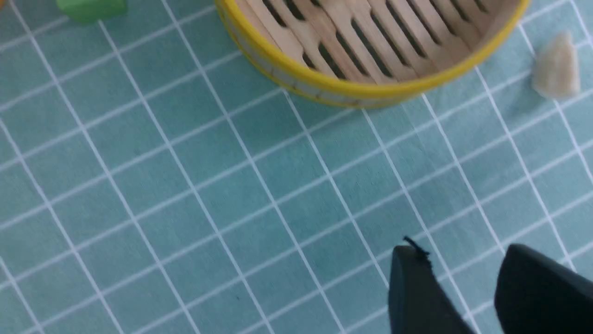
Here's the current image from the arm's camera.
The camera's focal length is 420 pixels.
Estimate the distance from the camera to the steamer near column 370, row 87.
Its depth is about 0.263 m.
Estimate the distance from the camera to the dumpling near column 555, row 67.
Its depth is about 0.324 m.
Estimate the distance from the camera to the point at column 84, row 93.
Its depth is about 0.309 m.
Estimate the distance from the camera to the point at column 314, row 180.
Its depth is about 0.327 m.
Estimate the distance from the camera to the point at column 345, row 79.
Its depth is about 0.309 m.
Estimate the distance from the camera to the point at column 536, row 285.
Its depth is about 0.097 m.
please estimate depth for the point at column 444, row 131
That's 0.336 m.
